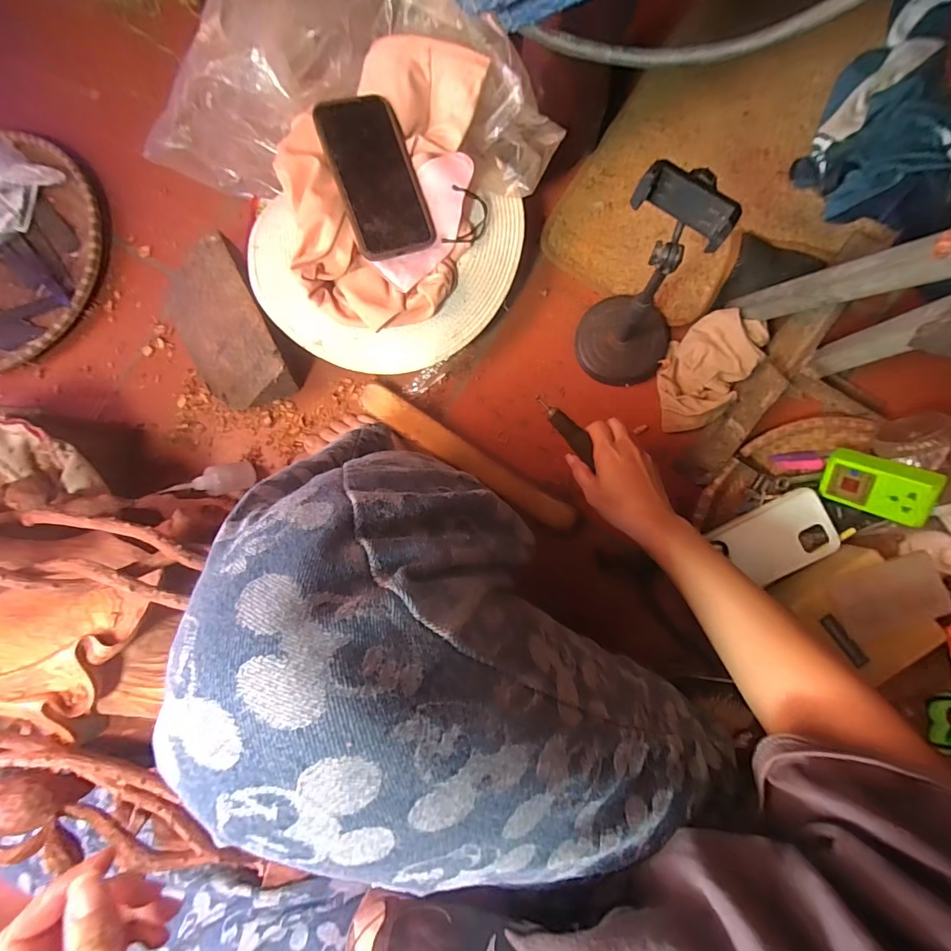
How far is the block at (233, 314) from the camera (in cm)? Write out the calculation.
Opposite edges: (199, 239), (281, 400)
Actual size parallel to the image plane ≈ 22.9 cm
Apparent size = √((281 − 199)² + (400 − 239)²) = 181 px
Focal length ≈ 450 px
Depth = focal length × actual size / apparent size = 450 × 22.9 / 181 = 56.9 cm
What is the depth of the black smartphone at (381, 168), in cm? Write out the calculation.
Opposite edges: (347, 97), (401, 255)
Actual size parallel to the image plane ≈ 17.7 cm
Apparent size = √((401 − 347)² + (255 − 97)²) = 167 px
Depth = focal length × actual size / apparent size = 450 × 17.7 / 167 = 47.7 cm
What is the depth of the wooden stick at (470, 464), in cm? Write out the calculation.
Opposite edges: (361, 391), (572, 527)
Actual size parallel to the image plane ≈ 31.8 cm
Apparent size = √((572 − 361)² + (527 − 391)²) = 251 px
Depth = focal length × actual size / apparent size = 450 × 31.8 / 251 = 57.0 cm
